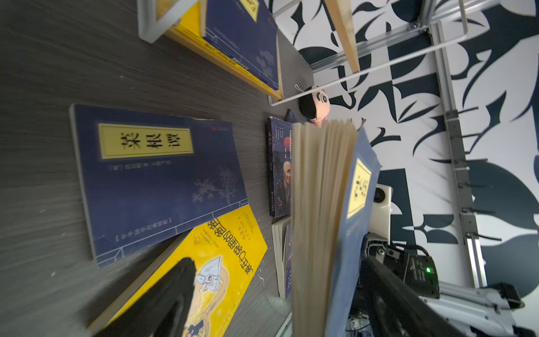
Q: Could you work out the full three-part move from my fingertips to the pages at 320,218, in inches?
A: right by 0.8 inches, up by 1.0 inches and forward by 0.2 inches
